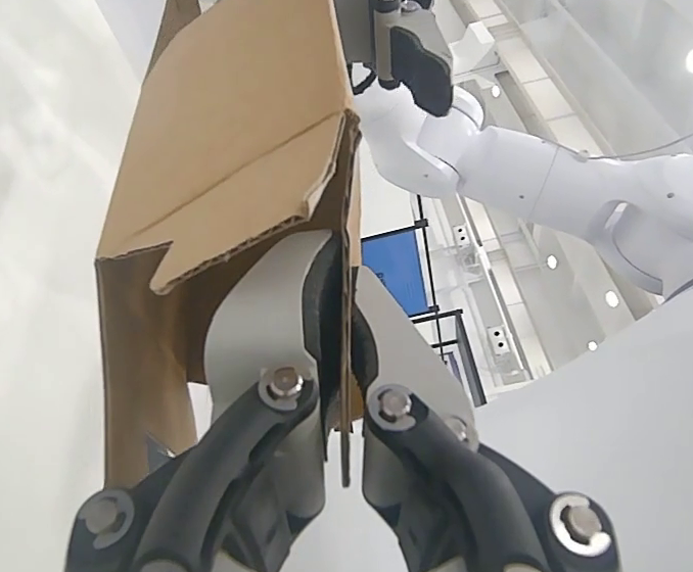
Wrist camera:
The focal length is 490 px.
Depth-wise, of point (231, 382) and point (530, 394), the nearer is point (231, 382).
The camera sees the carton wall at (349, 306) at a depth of 0.11 metres.
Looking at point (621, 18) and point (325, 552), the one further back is point (621, 18).
